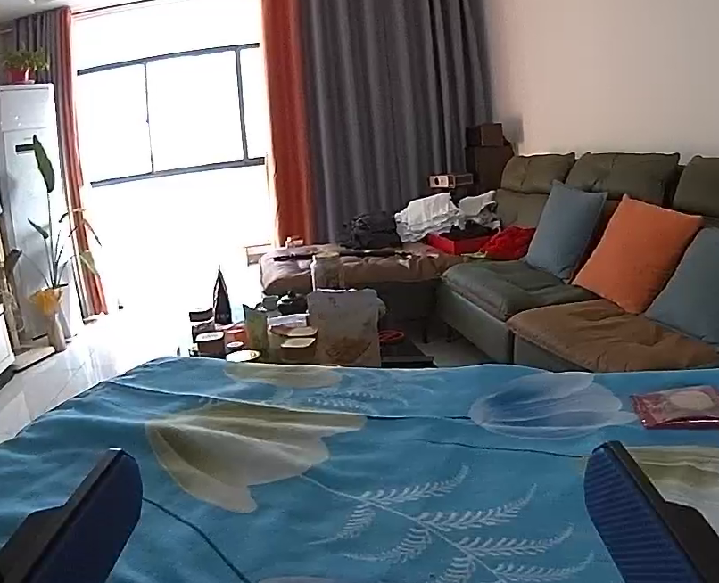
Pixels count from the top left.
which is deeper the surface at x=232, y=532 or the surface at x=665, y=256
the surface at x=665, y=256
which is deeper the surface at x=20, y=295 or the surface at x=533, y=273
the surface at x=20, y=295
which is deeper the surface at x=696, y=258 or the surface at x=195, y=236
the surface at x=195, y=236
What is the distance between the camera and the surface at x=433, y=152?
3.74 meters
